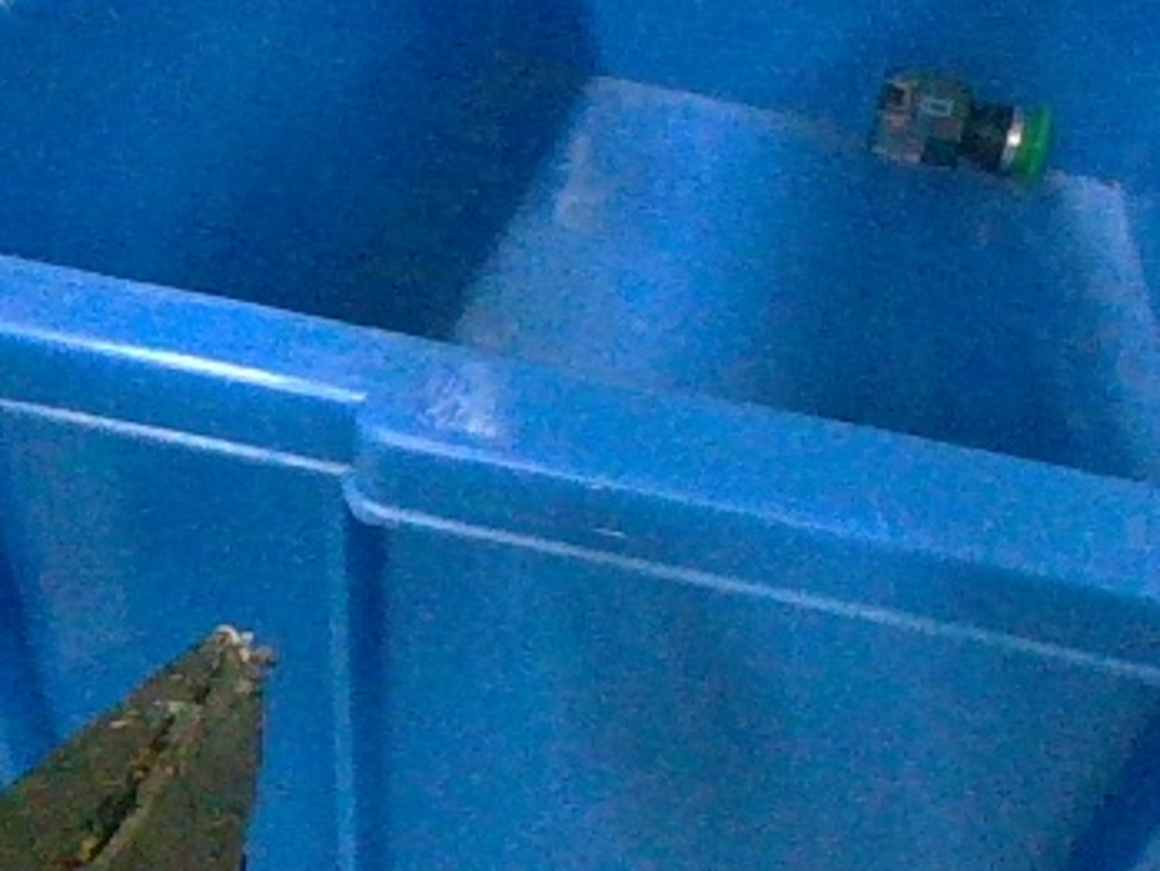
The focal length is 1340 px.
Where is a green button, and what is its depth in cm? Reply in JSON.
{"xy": [965, 134], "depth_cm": 60.9}
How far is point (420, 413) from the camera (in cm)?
17.2
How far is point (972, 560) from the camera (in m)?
0.167
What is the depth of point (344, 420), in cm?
17.4
